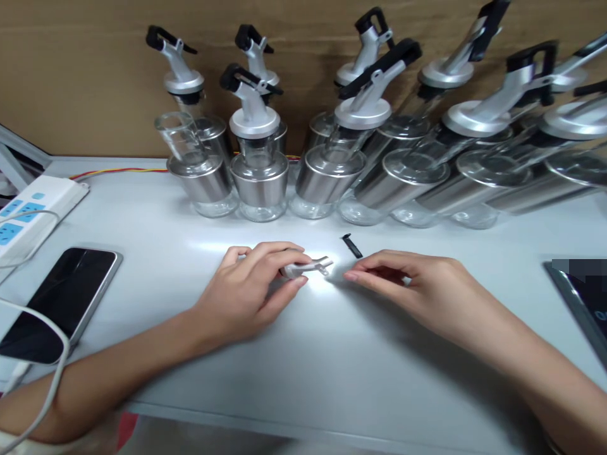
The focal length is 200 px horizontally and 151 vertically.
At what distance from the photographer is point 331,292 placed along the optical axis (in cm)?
23.5

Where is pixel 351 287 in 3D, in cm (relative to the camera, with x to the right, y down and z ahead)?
(4.9, 8.7, 24.0)

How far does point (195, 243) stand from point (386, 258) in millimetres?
211

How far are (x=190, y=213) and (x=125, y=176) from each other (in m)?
0.148

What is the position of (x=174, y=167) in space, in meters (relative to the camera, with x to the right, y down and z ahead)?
(-0.122, -0.076, 0.165)

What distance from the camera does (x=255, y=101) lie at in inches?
4.57

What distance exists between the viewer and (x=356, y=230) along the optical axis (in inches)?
10.87

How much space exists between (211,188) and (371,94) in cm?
16.0

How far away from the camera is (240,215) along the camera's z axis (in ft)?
0.847

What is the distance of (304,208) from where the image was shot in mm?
274

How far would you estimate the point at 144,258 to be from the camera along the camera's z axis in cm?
21.2

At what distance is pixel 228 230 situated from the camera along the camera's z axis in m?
0.248

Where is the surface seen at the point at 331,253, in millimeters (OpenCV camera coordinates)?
(29, 41, 253)

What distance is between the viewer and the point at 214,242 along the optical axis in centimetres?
23.8

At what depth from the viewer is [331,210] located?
280 millimetres
